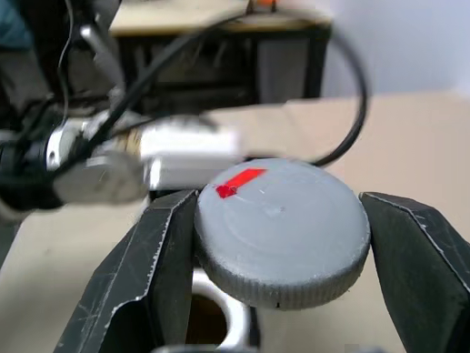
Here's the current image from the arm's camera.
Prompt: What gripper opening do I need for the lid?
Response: 4.5 cm

